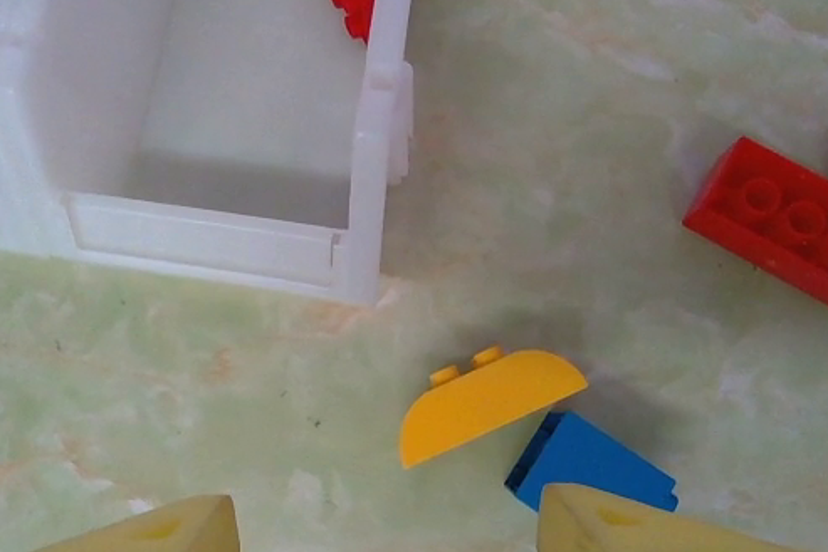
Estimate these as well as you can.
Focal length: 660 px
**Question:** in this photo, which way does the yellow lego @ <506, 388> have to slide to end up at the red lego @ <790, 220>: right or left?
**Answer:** Right.

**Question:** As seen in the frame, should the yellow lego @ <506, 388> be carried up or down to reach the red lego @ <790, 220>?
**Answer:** Up.

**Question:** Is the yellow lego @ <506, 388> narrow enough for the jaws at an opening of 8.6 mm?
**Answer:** No.

